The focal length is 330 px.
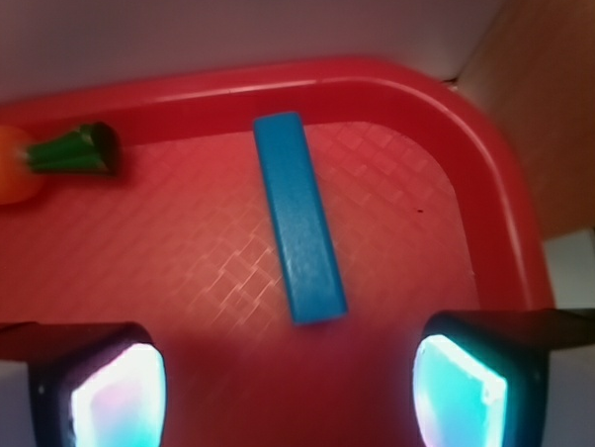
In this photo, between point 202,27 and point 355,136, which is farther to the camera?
point 355,136

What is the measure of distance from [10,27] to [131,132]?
0.051m

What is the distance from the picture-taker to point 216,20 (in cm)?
10.3

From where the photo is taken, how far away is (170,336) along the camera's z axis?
10.9 centimetres

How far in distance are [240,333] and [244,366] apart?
0.011m

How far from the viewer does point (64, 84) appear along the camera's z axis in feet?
0.377

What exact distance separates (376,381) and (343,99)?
0.331 ft

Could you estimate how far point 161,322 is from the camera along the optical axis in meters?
0.110

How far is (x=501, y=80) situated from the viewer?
0.116 meters

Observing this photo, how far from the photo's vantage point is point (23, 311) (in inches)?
4.30

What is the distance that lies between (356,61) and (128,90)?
0.086 m

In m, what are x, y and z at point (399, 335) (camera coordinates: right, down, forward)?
(0.035, 0.038, 0.112)

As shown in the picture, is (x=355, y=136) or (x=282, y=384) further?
(x=355, y=136)

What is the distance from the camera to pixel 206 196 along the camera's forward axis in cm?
12.3

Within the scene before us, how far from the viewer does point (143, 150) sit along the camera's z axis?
0.416 feet

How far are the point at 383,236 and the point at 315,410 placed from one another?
6.4cm

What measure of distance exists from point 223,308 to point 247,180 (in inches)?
1.90

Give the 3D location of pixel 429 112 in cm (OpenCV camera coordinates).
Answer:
(4.8, -4.0, 11.9)

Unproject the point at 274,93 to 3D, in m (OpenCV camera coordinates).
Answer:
(-0.008, -0.048, 0.119)

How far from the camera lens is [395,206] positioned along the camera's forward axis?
4.86 inches

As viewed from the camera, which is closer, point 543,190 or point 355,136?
point 543,190
